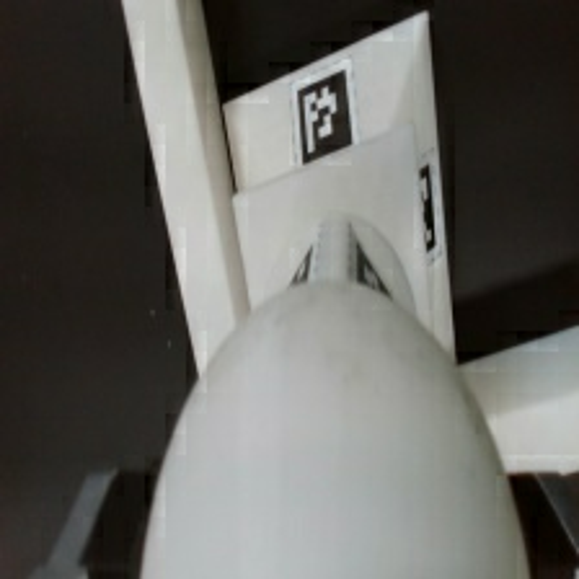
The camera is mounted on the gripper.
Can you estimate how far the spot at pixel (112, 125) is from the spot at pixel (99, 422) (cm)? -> Around 9.2 cm
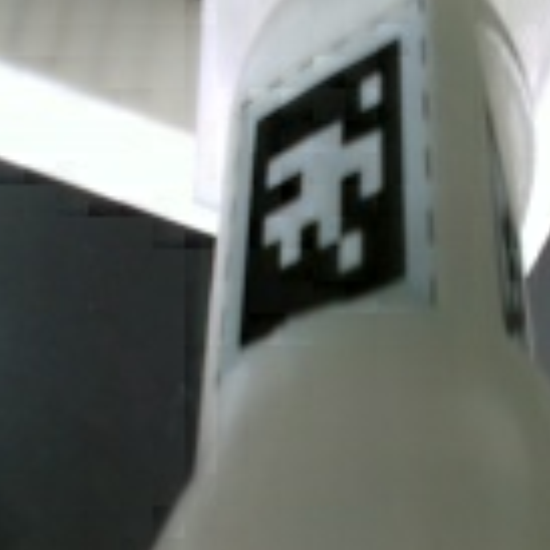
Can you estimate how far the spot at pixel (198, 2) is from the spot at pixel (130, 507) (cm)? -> Around 18.6 cm
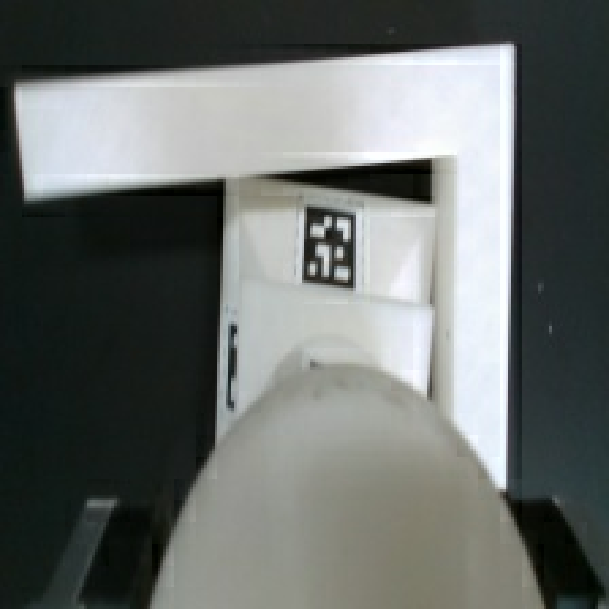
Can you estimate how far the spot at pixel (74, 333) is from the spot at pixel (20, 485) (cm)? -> Around 5.1 cm
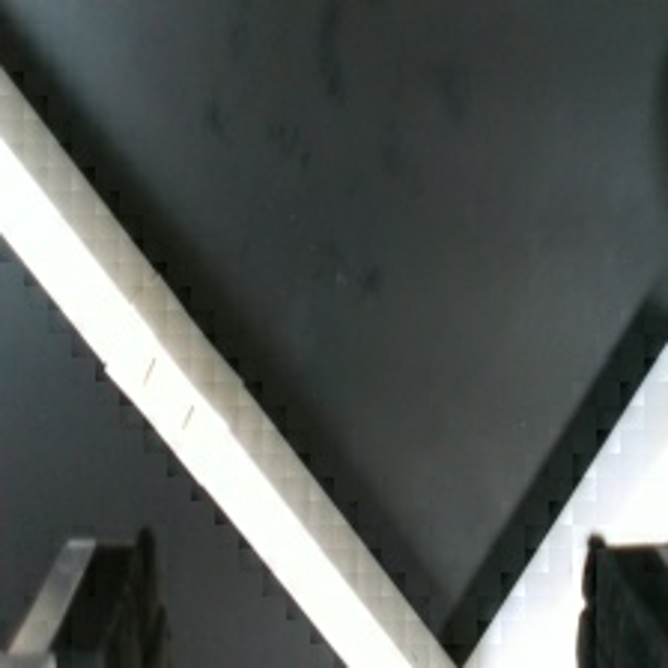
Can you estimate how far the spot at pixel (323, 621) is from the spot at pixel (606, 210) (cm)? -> Around 17.3 cm
